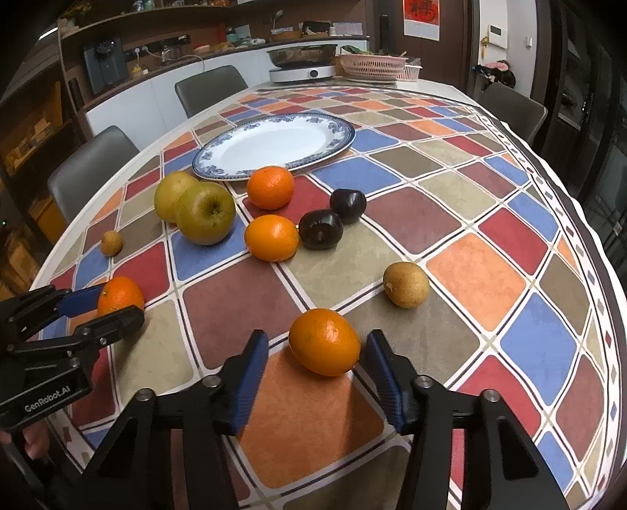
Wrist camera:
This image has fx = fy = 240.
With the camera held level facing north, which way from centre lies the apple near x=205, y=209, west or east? west
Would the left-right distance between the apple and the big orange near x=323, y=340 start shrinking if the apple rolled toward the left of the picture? no
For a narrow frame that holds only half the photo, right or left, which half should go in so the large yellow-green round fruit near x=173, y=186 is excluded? right
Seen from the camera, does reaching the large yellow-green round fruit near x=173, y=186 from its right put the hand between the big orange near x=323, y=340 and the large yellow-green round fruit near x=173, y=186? yes
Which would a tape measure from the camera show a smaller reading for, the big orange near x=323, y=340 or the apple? the big orange
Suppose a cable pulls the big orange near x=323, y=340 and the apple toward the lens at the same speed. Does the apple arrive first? no
